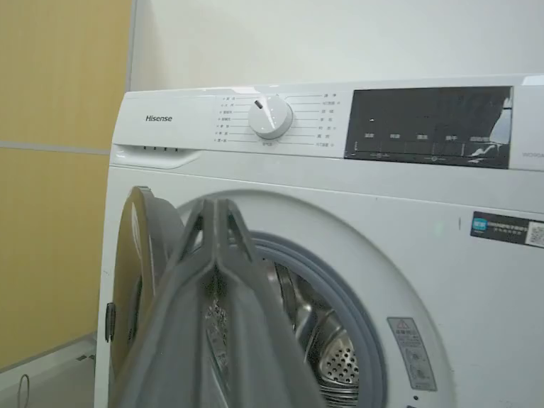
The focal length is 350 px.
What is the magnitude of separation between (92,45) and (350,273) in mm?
1130

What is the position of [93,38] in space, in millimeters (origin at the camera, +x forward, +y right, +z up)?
(1078, -605, 567)

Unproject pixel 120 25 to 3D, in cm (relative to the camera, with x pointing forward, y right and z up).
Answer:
(116.4, -54.4, 65.0)

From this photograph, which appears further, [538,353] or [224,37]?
[224,37]

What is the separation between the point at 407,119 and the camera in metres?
0.411

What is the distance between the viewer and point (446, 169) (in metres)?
0.394

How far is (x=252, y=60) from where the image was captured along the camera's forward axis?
3.417 feet

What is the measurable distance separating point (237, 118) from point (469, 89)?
27.7cm

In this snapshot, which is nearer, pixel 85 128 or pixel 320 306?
pixel 320 306

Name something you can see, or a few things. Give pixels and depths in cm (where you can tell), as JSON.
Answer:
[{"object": "machine", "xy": [340, 172], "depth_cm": 43.7}, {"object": "door", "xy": [140, 256]}]

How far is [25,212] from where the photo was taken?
955 millimetres

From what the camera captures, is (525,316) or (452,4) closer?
(525,316)

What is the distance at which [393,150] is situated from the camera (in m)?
0.415

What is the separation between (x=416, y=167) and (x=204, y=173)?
282 millimetres

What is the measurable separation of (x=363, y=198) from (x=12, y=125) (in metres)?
0.998

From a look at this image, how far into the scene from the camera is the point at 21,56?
879mm

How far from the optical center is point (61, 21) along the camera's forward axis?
970 millimetres

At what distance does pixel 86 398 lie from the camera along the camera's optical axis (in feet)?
3.227
